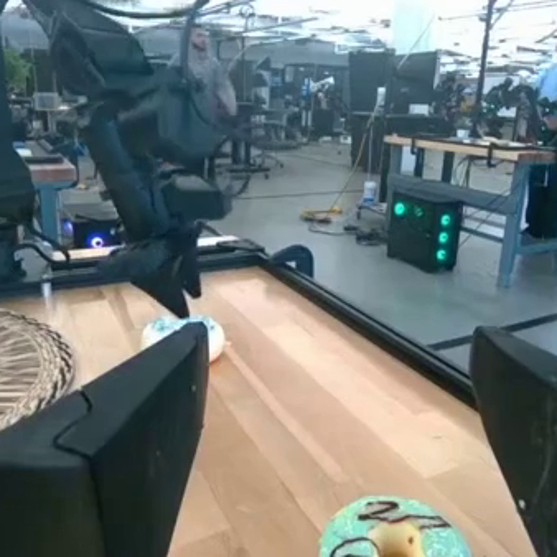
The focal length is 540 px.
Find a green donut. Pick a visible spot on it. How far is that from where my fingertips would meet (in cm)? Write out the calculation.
Where the fingertips would meet: at (338, 356), depth ≈ 10.9 cm
Green donut: at (384, 523), depth ≈ 30.1 cm
Ahead = object depth - fingertip depth = 30.1 - 10.9 = 19.2 cm
Right of the fingertips ≈ 4.5 cm
Down from the fingertips ≈ 12.7 cm
Distance = sqrt(ahead^2 + right^2 + down^2) = sqrt(19.2^2 + 4.5^2 + 12.7^2) = 23.5 cm
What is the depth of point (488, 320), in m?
3.04
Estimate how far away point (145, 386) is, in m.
0.07
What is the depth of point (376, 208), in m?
5.05
